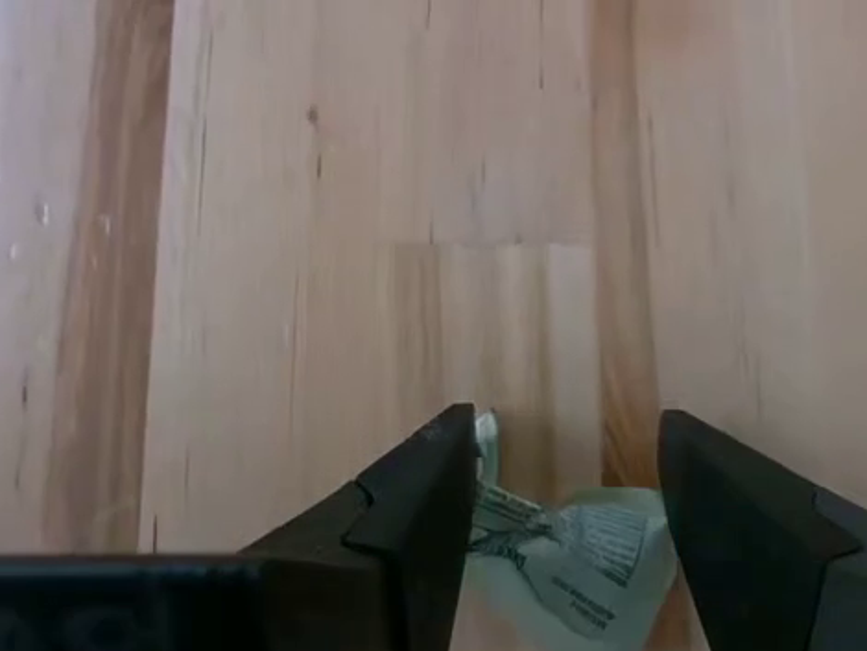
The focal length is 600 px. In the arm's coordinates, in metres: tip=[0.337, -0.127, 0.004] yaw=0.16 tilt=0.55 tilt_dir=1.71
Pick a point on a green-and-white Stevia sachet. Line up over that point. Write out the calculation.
Green-and-white Stevia sachet: pixel (578, 554)
Spot straight below the gripper: (570, 442)
Error right in the picture: about 0.001 m
Error up in the picture: about -0.021 m
Picture right, in the arm's axes = (cos(yaw), sin(yaw)) = (cos(0.16), sin(0.16)) = (0.987, 0.159)
Picture up, in the arm's axes = (-sin(yaw), cos(yaw)) = (-0.159, 0.987)
Move = error right * picture right + error up * picture up = 0.001 * (0.987, 0.159) + (-0.021) * (-0.159, 0.987) = (0.004, -0.021) m
Goal = tip + move = (0.337, -0.127) + (0.004, -0.021) = (0.341, -0.148) m
Distance to move = sqrt(0.004^2 + (-0.021)^2) = 0.021 m
Already lined up (within 0.02 m)? 0.021 >= 0.02, so no
